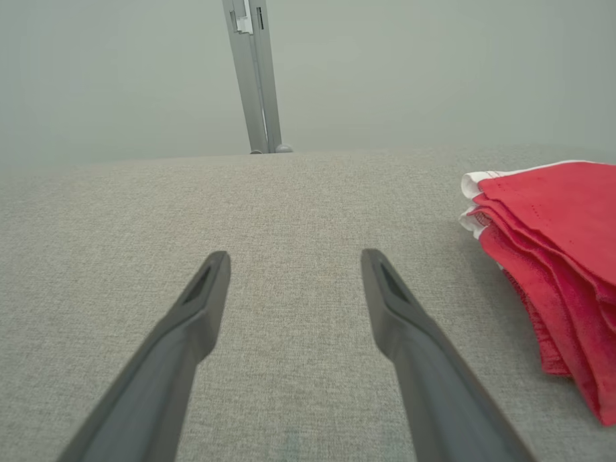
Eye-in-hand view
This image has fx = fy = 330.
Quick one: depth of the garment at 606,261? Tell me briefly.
Along the camera's viewing axis, the garment at 606,261 is 0.16m out.
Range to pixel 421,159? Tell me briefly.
Relative to the camera, pixel 421,159 sits at a depth of 0.36m.
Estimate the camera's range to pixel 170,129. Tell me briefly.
In this image, the depth of pixel 170,129 is roughly 0.67m.
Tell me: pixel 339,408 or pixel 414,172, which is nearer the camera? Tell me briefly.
From the camera's viewpoint, the closer of pixel 339,408 and pixel 414,172 is pixel 339,408.
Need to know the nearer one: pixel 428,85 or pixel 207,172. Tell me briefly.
Comparing pixel 428,85 with pixel 207,172, the nearer to the camera is pixel 207,172.
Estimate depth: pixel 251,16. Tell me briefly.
Seen from the camera, pixel 251,16 lies at a depth of 0.54m.
